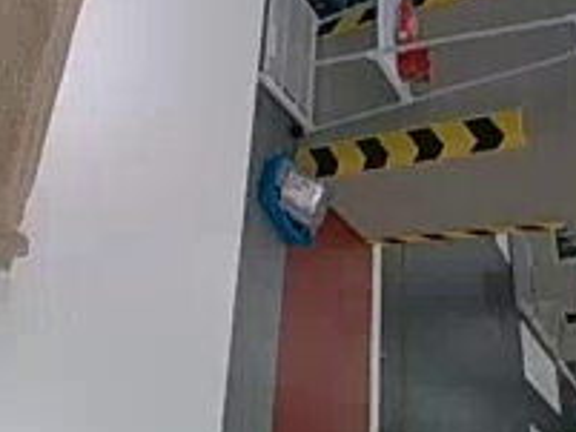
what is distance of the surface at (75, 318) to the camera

34 centimetres

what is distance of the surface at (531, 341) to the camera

721 centimetres

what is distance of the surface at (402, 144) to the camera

232 centimetres

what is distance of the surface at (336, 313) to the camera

270 centimetres

